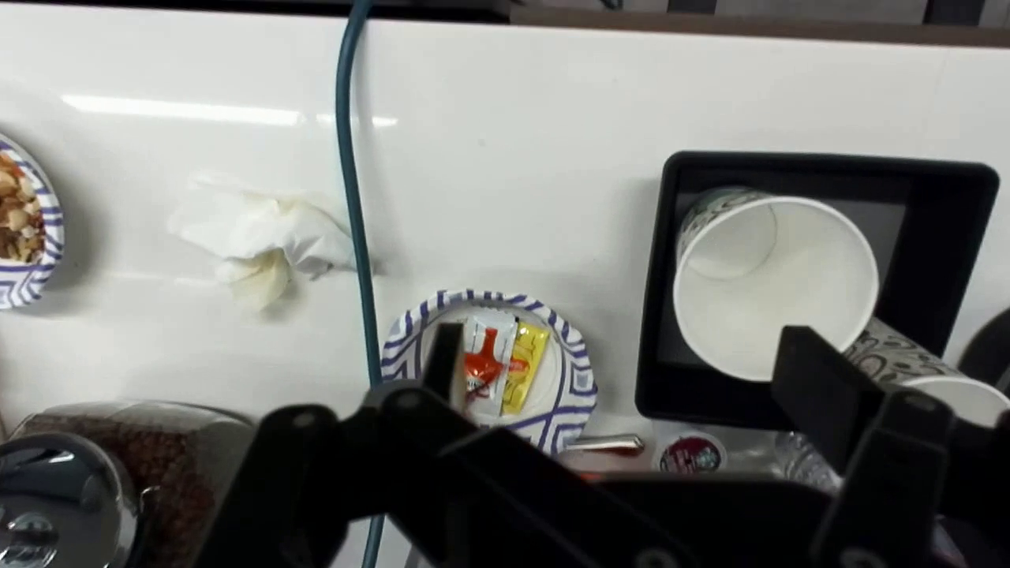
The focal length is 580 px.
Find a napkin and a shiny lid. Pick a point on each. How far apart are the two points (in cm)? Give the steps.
Napkin: pixel (271, 233), depth ~ 37.0 cm
Shiny lid: pixel (68, 498), depth ~ 35.3 cm
Gap across the image ~ 20.0 cm
Depth gap = 37.0 - 35.3 = 1.7 cm
Straight-line distance = sqrt(gap across the image**2 + depth gap**2) = sqrt(20.0**2 + 1.7**2) = 20.1 cm
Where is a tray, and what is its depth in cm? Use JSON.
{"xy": [917, 202], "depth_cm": 35.1}
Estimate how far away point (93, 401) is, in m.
0.491
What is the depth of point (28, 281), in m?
0.408
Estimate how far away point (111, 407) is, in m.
0.426
